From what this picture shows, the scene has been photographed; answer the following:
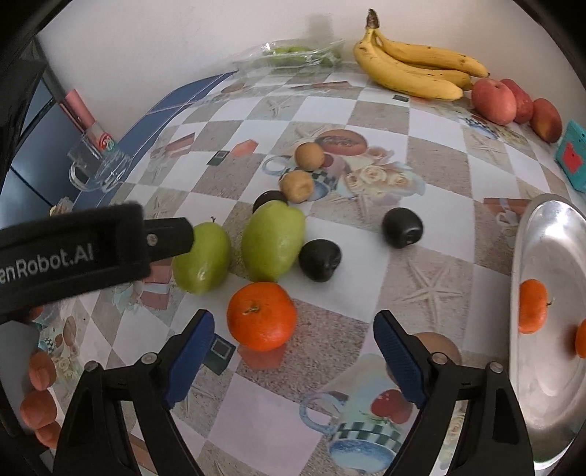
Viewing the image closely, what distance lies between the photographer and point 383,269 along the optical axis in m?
0.138

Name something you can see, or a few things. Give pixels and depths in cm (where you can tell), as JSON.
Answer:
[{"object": "orange", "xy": [260, 315], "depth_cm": 11.0}, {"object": "counter", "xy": [422, 176], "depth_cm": 16.1}, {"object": "metal tray", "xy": [550, 235]}]

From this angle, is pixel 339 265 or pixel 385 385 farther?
pixel 339 265

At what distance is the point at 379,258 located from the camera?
0.141m

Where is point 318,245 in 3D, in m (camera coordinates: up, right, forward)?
(0.004, 0.016, 0.134)

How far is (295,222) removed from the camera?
0.424 feet

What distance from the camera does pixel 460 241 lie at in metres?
0.131

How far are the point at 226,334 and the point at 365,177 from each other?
0.527ft

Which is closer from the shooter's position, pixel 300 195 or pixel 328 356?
pixel 328 356

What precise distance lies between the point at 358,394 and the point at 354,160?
181mm

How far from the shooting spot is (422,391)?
57 millimetres

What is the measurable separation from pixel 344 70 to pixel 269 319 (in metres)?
0.410

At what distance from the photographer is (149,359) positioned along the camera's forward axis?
0.066 meters

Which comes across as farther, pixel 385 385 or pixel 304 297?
pixel 304 297

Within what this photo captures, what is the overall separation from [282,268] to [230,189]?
11.1 cm

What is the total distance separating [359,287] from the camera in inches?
5.37

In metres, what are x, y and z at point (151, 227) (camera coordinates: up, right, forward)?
(0.010, -0.060, 0.082)

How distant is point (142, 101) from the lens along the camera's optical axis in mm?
574
